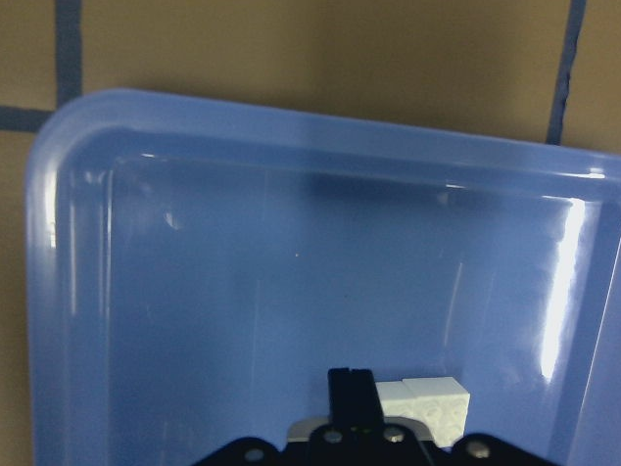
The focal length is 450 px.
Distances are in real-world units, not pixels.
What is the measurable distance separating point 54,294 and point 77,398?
5.1cm

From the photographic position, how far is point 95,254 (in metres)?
0.195

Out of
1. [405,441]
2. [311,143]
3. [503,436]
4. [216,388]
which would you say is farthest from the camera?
[503,436]

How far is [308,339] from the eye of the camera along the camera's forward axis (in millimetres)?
238

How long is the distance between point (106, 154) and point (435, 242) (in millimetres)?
166

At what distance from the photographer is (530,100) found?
0.797 feet

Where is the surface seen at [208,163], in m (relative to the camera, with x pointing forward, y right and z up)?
(0.208, -0.047, 0.032)

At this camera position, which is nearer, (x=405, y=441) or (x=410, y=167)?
(x=405, y=441)

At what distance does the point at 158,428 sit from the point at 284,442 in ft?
0.220

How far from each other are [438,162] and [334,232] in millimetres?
61

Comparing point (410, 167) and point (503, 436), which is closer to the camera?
point (410, 167)

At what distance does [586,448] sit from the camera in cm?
29.4

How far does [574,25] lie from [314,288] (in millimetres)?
196

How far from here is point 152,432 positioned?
0.747 ft

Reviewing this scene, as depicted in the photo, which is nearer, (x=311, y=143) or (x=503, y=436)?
(x=311, y=143)

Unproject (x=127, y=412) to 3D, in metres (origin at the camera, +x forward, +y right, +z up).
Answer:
(0.223, -0.090, -0.088)

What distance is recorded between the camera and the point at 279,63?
0.208m

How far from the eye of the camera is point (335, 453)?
0.106 m

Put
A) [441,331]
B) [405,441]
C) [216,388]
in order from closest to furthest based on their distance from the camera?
1. [405,441]
2. [216,388]
3. [441,331]

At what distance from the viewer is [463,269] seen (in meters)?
0.253

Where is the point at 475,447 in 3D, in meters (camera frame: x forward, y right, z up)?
(0.104, 0.038, -0.049)

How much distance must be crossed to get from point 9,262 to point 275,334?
125 millimetres

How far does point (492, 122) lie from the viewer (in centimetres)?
24.0
